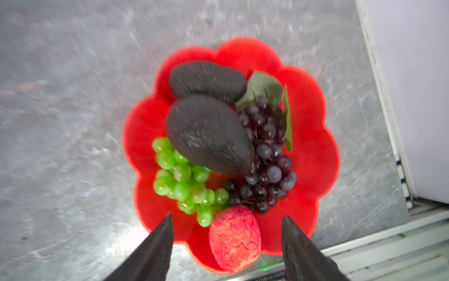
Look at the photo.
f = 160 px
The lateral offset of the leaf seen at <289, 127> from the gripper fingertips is 7.5 centimeters right.
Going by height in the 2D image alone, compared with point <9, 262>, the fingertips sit higher.
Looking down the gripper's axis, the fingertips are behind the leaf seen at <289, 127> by 10.4 centimeters.
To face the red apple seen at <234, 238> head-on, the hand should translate 1.0 centimeters right and 6.1 centimeters down.
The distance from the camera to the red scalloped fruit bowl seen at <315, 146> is 20.6 centimeters.
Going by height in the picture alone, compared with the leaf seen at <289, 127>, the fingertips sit lower.
